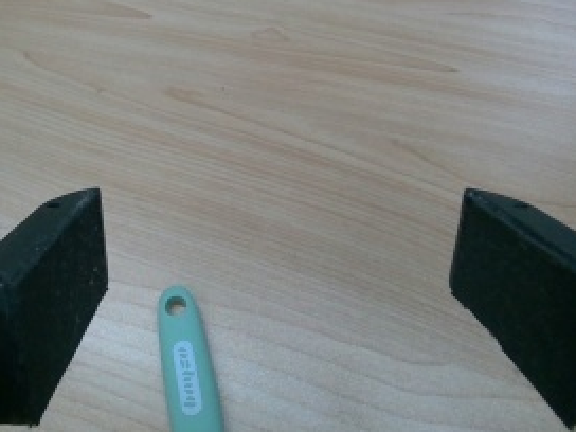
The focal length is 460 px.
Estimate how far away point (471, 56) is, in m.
0.244
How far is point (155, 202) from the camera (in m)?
0.203
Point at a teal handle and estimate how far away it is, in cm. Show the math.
Position in the image: (187, 365)
Edges: (161, 368), (211, 359)
Span in the image = √((211 - 161)² + (368 - 359)²) = 51 px
Actual span ≈ 1.7 cm
Distance = focal length · actual span / span in the image = 460 · 1.7 / 51 = 15.3 cm
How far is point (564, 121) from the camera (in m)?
0.218
